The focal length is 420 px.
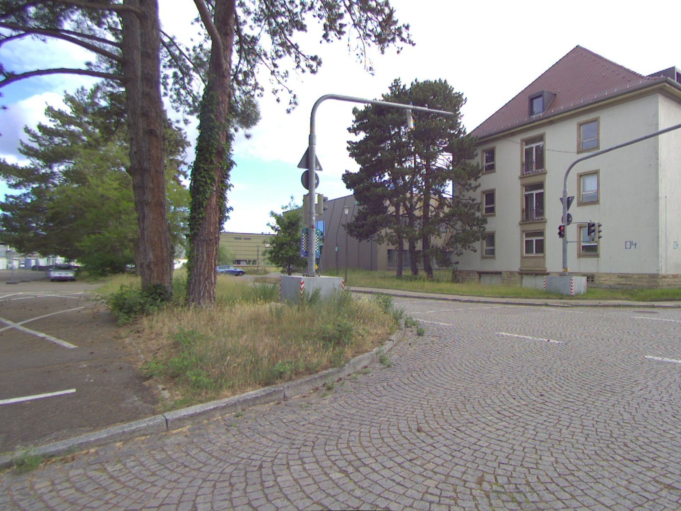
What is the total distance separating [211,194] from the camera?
1024cm

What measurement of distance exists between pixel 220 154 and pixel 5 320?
5.75 m

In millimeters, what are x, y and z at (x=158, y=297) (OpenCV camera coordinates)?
(-4525, 1016, 10614)

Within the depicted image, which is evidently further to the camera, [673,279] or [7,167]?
[7,167]

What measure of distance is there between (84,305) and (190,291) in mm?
4200

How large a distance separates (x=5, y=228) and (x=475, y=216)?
142 ft

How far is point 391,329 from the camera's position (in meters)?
8.76

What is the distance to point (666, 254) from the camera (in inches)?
1006

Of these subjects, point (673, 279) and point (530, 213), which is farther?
point (530, 213)

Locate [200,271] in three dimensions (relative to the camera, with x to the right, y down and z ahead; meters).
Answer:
(-3.36, 0.36, 10.21)

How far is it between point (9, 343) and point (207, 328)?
3.12 metres

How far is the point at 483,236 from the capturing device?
35947mm

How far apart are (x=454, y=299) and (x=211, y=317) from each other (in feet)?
37.8

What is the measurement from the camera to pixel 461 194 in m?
37.7

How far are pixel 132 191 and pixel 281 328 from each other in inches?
220

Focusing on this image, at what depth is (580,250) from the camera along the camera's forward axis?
28655 mm

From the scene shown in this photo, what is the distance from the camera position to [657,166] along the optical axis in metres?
25.0

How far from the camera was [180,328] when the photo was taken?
7836mm

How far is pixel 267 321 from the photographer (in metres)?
8.97

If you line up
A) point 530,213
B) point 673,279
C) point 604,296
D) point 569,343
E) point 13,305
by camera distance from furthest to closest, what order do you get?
point 530,213 > point 673,279 > point 604,296 > point 13,305 > point 569,343

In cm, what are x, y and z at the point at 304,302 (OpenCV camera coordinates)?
(-85, 109, 1016)

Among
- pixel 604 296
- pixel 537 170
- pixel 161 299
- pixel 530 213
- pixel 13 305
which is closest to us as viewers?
pixel 161 299
